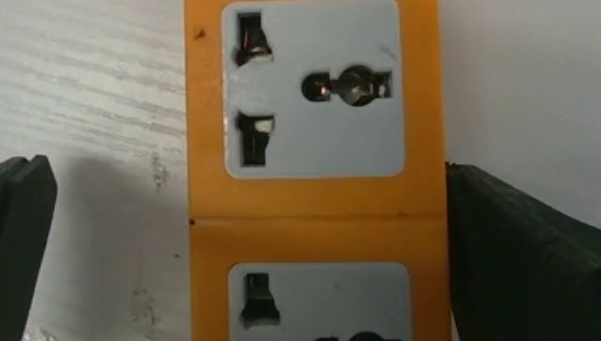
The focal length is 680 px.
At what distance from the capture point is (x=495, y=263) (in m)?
0.115

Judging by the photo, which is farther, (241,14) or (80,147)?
(80,147)

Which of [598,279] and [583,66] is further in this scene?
[583,66]

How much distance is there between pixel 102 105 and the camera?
16.0 cm

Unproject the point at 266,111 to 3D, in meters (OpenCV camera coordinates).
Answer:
(-0.006, -0.010, 0.118)

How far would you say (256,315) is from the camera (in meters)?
0.122

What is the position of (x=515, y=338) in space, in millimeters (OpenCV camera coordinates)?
(32, 25, 109)

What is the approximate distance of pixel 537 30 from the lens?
0.513 feet

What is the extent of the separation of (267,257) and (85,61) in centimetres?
7.3

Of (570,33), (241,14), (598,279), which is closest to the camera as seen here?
(598,279)

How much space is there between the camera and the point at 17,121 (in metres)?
0.161

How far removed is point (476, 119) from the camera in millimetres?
158

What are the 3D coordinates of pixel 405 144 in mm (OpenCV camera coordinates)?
(18, -5, 118)

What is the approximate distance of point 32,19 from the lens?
159 mm

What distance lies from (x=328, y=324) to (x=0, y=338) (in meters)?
0.058

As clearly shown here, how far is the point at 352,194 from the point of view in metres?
0.119

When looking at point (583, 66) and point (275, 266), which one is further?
point (583, 66)

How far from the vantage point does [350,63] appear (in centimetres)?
11.7

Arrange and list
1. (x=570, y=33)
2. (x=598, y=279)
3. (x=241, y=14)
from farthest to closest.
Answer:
1. (x=570, y=33)
2. (x=241, y=14)
3. (x=598, y=279)

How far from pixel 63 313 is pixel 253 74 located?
0.084 metres

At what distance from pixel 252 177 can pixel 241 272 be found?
1.7 centimetres
